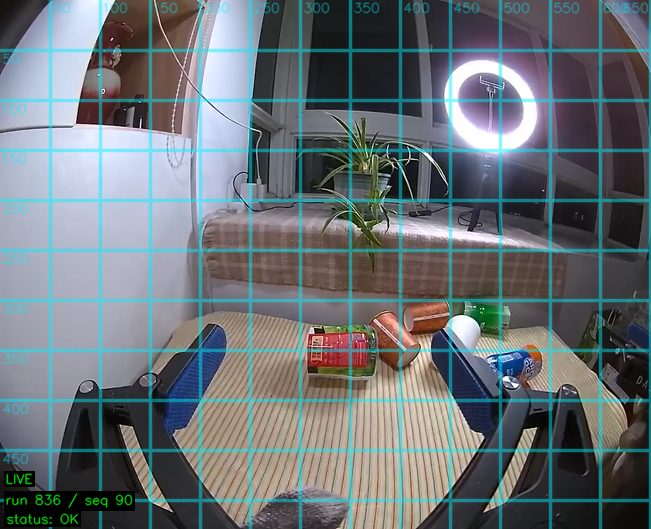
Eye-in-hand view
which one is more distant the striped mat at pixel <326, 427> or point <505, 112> Point <505, 112>.
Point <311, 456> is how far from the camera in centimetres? 21.2 centimeters.
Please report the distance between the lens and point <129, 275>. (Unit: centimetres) 31.1 centimeters.
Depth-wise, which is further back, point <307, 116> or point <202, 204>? Point <307, 116>.
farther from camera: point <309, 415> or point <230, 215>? Point <230, 215>.
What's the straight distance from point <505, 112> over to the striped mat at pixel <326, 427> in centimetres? 73.8 centimeters.
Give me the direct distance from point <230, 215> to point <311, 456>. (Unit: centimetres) 52.4 centimeters.
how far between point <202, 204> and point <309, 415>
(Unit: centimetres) 48.1 centimeters.
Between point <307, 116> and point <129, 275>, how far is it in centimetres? 104.8 centimeters.
